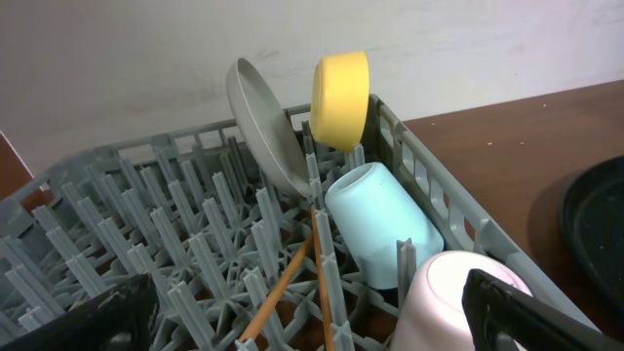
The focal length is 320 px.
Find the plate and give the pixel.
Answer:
[264, 121]

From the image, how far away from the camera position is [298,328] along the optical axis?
266mm

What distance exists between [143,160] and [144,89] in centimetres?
14.7

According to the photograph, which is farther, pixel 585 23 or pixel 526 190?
pixel 585 23

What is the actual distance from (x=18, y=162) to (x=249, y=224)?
0.542 meters

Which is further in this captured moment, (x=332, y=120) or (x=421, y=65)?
(x=421, y=65)

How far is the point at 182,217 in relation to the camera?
1.272 feet

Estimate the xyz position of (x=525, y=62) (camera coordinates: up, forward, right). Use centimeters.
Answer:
(21.2, 58.5, 39.5)

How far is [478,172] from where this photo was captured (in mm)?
431

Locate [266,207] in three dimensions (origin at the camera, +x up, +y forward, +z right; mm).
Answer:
(-31, 319, -47)

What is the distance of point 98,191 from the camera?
1.648 ft

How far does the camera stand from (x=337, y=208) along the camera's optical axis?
252 millimetres

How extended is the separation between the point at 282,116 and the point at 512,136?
0.364 meters

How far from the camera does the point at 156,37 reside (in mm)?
528

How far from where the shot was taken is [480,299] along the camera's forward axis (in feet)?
0.283

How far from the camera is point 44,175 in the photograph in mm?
435

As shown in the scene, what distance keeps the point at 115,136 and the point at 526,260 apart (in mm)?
671

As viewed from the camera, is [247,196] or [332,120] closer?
[332,120]
